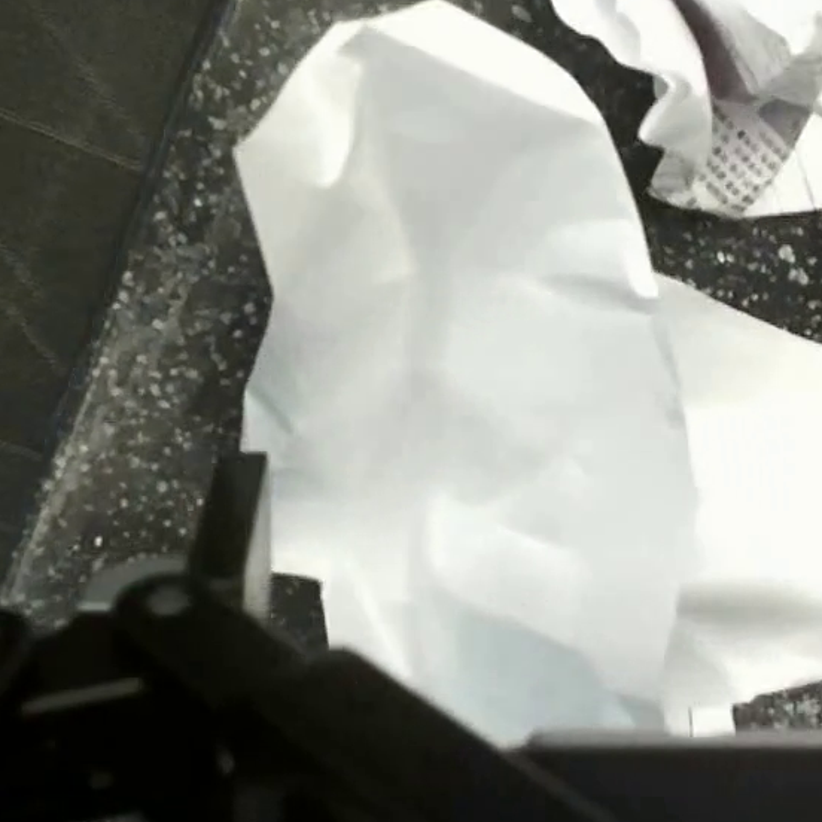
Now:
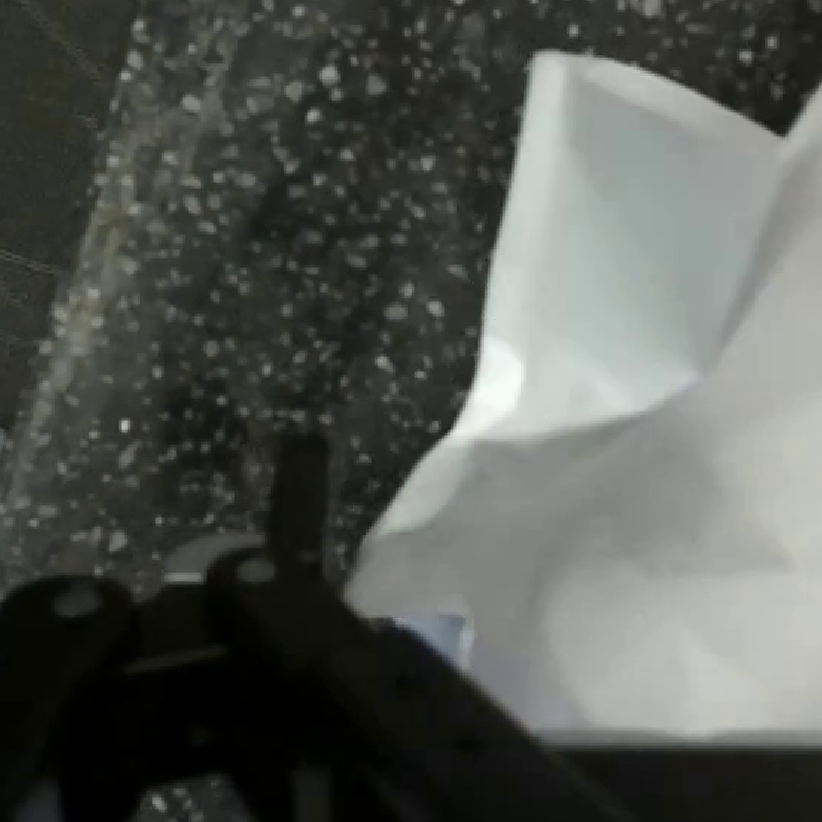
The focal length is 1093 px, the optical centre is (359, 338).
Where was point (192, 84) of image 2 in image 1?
[160, 312]
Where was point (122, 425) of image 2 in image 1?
[96, 541]
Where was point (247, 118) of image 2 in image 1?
[195, 334]
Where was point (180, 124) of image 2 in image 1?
[150, 337]
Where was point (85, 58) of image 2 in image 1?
out of view
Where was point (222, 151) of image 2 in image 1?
[177, 355]
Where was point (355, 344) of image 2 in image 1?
hidden
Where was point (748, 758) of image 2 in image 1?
on the gripper
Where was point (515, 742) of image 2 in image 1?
on the gripper
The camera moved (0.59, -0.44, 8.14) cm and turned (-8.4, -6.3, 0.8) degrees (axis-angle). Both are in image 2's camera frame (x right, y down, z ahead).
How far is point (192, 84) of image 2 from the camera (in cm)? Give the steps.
Match in image 1: (160, 312)
Lens distortion: small
With the camera's turn undone = (160, 312) rotated by (8.4, 6.3, -0.8) degrees = (279, 153)
Disparity in x = 279 − 192 = 87 px
Pixels from centre = 279 − 359 = -80 px
Depth = (focal length × move right − pixels from centre × move ahead) / disparity = (1093 × 0.59 − (-80) × 8.14) / 87 = (644.87 − (-651.2)) / 87 = 1296.07 / 87 = 14.9 cm
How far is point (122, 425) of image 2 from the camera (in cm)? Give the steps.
Match in image 1: (96, 541)
Lens distortion: small
With the camera's turn undone = (96, 541) rotated by (8.4, 6.3, -0.8) degrees = (225, 379)
Disparity in x = 225 − 122 = 103 px
Pixels from centre = 225 − 359 = -134 px
Depth = (focal length × move right − pixels from centre × move ahead) / disparity = (1093 × 0.59 − (-134) × 8.14) / 103 = (644.87 − (-1090.76)) / 103 = 1735.63 / 103 = 16.9 cm
